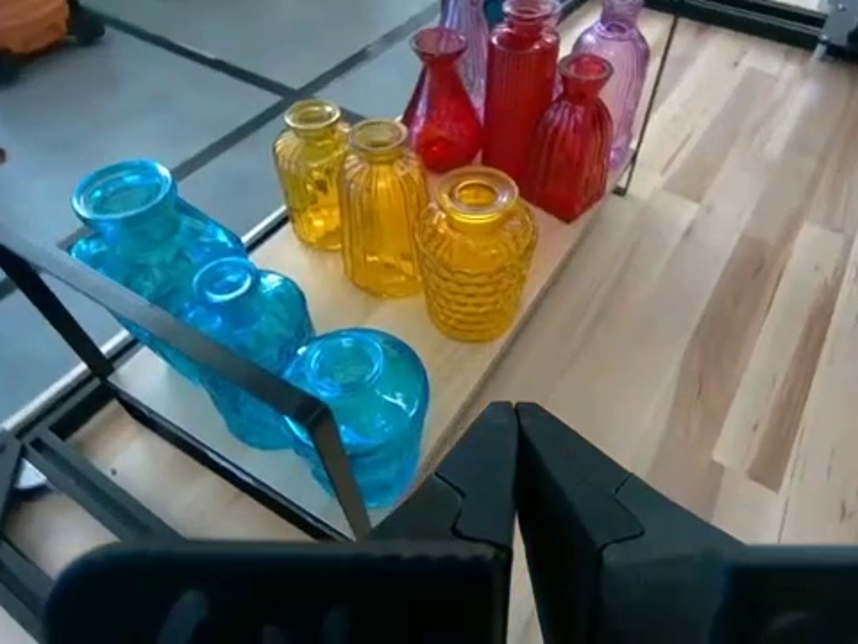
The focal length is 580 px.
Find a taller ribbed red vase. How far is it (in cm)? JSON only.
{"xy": [524, 38], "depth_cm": 39.0}
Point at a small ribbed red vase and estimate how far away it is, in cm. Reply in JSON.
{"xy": [440, 118], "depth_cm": 44.7}
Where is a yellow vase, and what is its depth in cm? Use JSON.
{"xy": [476, 235], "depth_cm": 30.9}
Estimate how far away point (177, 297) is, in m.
0.273
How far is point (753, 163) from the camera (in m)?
0.575
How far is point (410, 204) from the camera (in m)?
0.344
